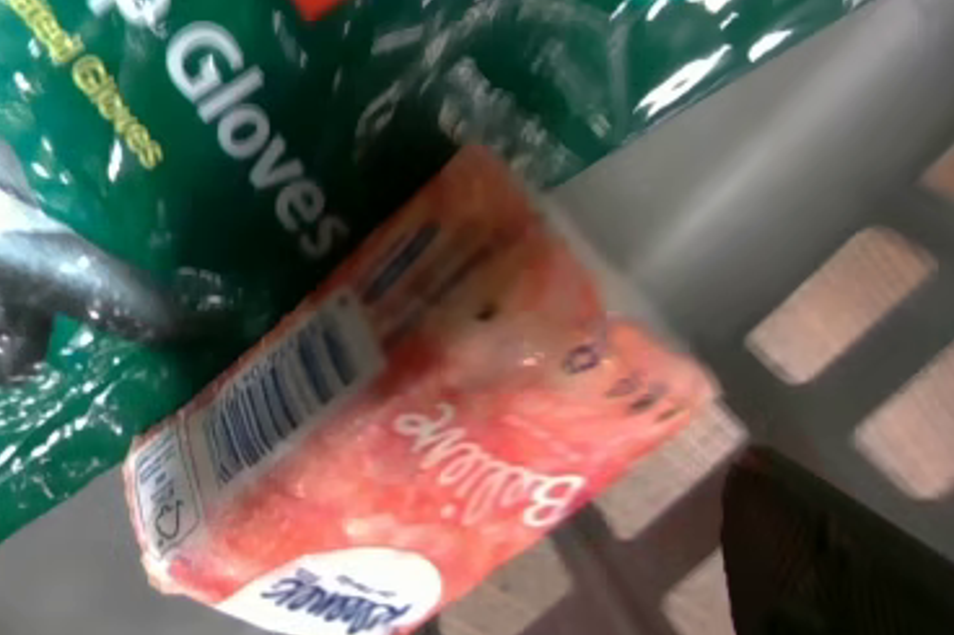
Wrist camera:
The barcode located at (320, 361) sits two centimetres from the gripper's fingertips.
Relative to the camera, the red packet located at (457, 392) sits at a depth of ten centimetres.
